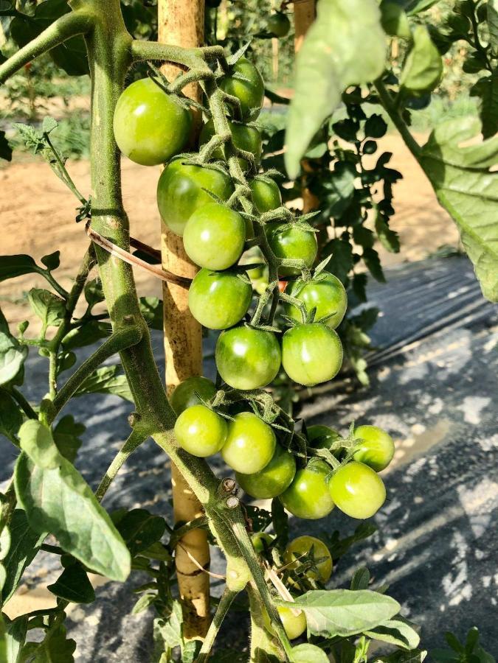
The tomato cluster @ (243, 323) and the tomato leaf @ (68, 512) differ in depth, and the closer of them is the tomato leaf.
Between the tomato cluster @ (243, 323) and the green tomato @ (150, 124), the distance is 88 mm.
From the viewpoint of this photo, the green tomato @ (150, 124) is 348 mm away.
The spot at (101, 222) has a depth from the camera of 378 mm.
